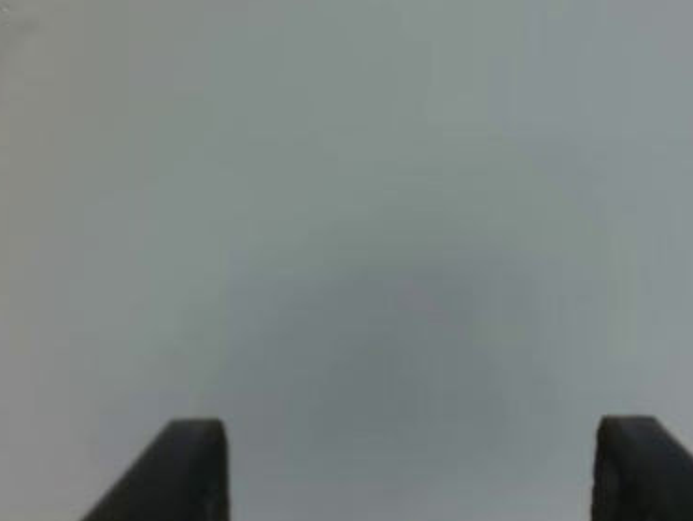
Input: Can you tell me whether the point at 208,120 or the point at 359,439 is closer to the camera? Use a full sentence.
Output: Comparing the point at 208,120 with the point at 359,439, the nearer to the camera is the point at 359,439.
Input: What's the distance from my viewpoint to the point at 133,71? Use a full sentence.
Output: The estimated depth of the point at 133,71 from the camera is 0.589m.
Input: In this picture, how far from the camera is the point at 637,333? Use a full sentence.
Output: The point at 637,333 lies at roughly 0.447m from the camera.
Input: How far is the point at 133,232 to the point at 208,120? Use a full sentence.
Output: The real-world distance between the point at 133,232 and the point at 208,120 is approximately 0.077m.
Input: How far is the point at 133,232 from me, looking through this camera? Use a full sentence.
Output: The point at 133,232 has a depth from the camera of 0.512m.
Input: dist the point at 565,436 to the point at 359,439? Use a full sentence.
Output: Taking depth into account, the point at 565,436 and the point at 359,439 are 0.075m apart.
